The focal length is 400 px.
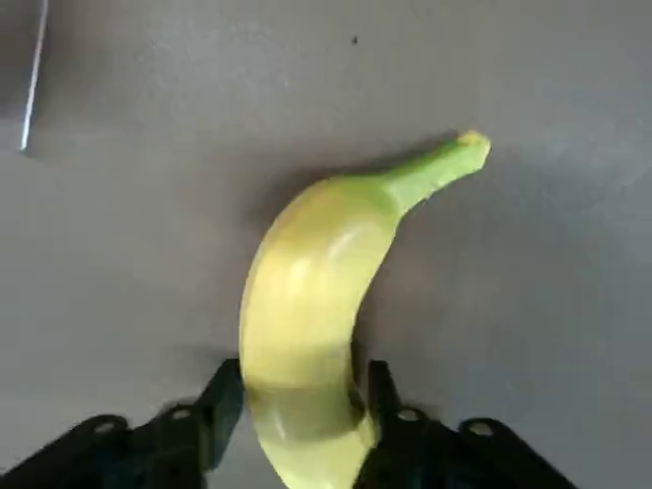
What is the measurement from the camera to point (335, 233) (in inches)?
4.84

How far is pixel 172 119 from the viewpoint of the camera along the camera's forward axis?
5.34 inches

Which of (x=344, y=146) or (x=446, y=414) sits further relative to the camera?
(x=446, y=414)

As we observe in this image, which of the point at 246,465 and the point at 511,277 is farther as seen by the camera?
the point at 246,465

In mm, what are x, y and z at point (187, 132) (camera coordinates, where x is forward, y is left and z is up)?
(137, 49, 41)

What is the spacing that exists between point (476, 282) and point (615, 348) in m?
0.07

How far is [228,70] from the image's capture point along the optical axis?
0.13 metres

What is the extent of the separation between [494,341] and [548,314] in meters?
0.02

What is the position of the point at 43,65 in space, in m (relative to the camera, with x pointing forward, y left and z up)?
(0.131, 0.095, 0.062)

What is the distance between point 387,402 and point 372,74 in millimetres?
104

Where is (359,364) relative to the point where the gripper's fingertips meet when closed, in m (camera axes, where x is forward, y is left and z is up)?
(0.009, -0.021, 0.003)

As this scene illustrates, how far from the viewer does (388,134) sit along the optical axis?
136 millimetres

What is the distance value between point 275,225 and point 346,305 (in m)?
0.04

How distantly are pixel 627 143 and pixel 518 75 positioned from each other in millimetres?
46

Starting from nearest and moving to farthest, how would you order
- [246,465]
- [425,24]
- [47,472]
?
[47,472] < [425,24] < [246,465]

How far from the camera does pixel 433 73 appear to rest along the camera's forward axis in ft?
0.43

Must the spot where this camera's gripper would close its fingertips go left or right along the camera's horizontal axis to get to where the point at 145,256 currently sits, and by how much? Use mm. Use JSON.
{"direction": "left", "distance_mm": 61}

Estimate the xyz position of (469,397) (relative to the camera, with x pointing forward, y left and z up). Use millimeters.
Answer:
(165, -59, -62)

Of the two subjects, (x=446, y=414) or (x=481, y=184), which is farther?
(x=446, y=414)

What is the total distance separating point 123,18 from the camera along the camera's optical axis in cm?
12.7

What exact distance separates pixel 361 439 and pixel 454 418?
4.8cm

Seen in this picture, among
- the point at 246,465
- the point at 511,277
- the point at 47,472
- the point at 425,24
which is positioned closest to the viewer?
the point at 47,472

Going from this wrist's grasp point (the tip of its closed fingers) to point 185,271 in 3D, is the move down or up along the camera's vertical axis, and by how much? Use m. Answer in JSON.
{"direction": "up", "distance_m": 0.042}

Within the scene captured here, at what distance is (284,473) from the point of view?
14.2cm

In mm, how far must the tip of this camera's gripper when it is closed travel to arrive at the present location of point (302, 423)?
22

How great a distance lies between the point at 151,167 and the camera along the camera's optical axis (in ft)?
0.46

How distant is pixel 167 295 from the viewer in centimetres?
15.4
